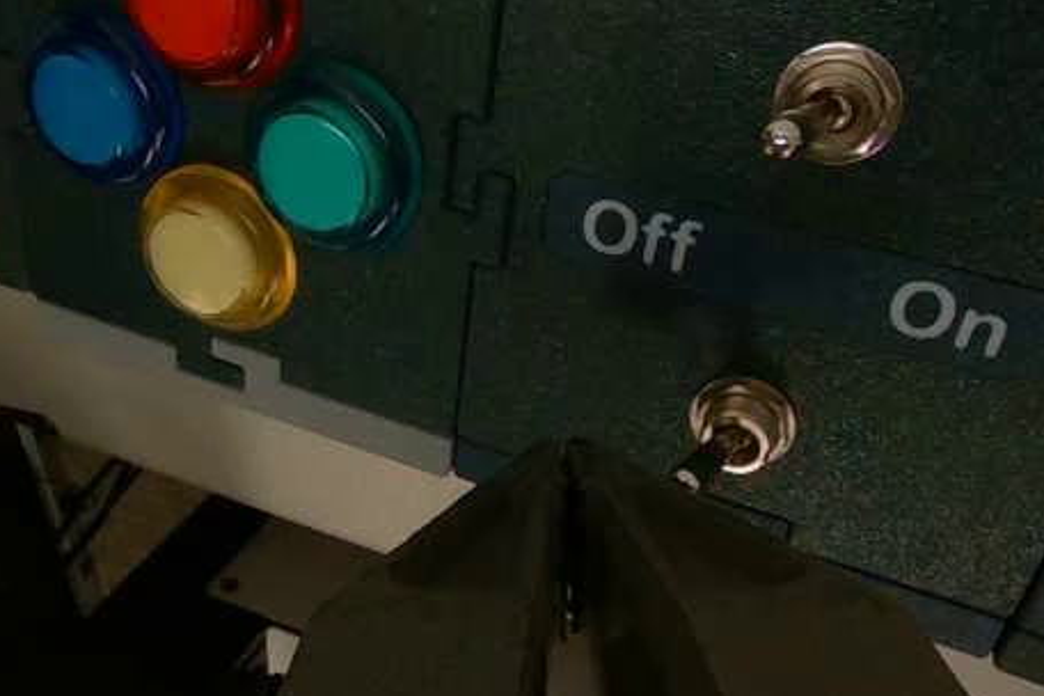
Going from the bottom of the image toward the top, which do you get to later: the bottom switch or the twin toggle?
the twin toggle
Facing the lens head-on, would the twin toggle be off to your right or left?
left
In pixel coordinates with the origin at the top-left and y increasing downward, which has the smaller y value: the twin toggle or the bottom switch?
the twin toggle
